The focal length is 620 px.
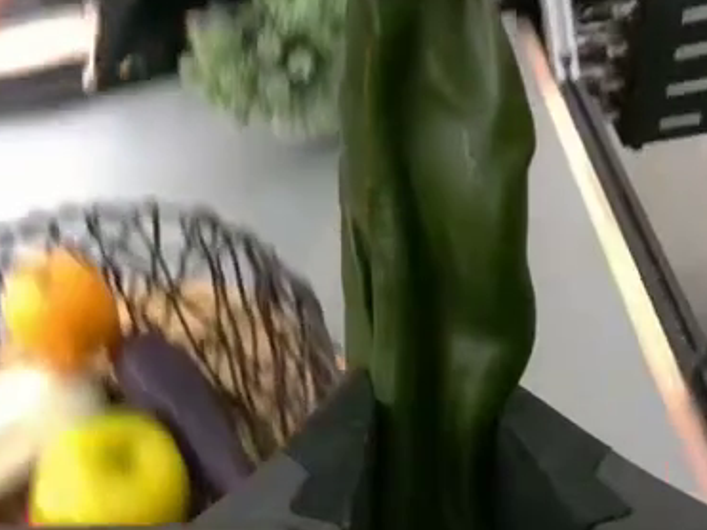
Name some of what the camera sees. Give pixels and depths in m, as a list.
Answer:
- long green chili (435,267): 0.088 m

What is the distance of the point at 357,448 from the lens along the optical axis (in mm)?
76

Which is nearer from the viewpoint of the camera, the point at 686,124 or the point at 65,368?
the point at 65,368

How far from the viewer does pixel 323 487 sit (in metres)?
0.065

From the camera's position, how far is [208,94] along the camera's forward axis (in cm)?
47.9

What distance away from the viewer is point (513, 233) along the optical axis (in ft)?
0.277

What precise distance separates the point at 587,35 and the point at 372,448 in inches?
24.19

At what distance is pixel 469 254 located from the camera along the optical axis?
0.281ft

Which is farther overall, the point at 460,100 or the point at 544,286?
the point at 544,286

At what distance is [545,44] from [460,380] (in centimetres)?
52.7

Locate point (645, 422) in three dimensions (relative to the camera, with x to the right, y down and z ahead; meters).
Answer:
(0.159, 0.086, 0.328)

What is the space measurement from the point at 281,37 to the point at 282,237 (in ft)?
0.459

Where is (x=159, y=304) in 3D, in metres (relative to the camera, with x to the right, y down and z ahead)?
(-0.122, 0.025, 0.390)

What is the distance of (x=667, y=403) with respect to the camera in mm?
332

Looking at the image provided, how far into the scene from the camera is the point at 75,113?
2.029 ft

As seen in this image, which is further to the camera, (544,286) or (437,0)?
(544,286)

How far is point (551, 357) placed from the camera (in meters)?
0.363

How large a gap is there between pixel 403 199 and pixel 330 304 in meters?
0.331
